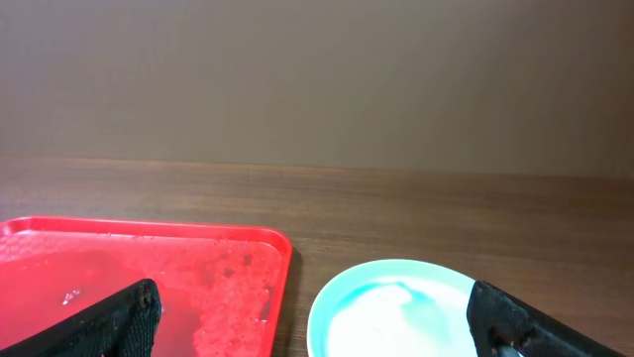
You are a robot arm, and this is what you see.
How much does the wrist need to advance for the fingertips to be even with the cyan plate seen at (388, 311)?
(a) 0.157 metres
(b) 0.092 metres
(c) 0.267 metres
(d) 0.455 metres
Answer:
a
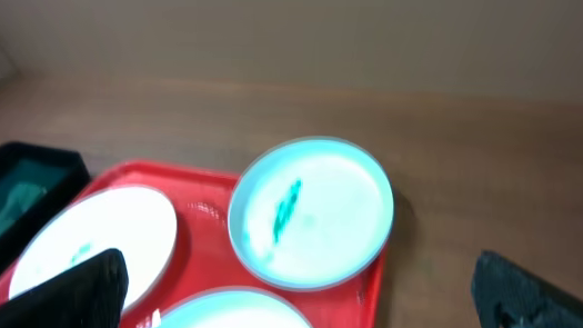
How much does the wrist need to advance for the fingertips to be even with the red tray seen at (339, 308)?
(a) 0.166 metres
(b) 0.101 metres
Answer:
a
